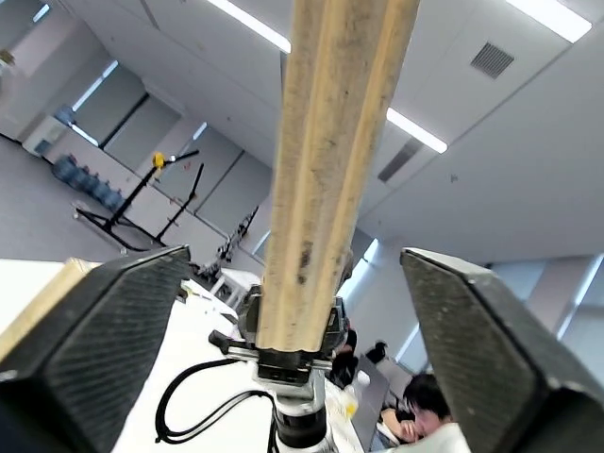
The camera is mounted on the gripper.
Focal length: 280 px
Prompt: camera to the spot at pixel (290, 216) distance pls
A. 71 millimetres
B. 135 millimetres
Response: B. 135 millimetres

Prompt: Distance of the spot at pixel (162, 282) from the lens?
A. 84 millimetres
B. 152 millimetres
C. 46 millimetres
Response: A. 84 millimetres

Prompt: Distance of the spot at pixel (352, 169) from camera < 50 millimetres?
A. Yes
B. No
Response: B. No

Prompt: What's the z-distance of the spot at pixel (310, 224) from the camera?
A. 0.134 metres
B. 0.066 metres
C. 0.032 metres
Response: A. 0.134 metres

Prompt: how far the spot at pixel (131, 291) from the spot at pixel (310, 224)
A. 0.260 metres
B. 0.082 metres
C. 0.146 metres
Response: B. 0.082 metres

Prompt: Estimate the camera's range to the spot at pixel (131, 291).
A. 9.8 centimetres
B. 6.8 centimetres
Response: B. 6.8 centimetres

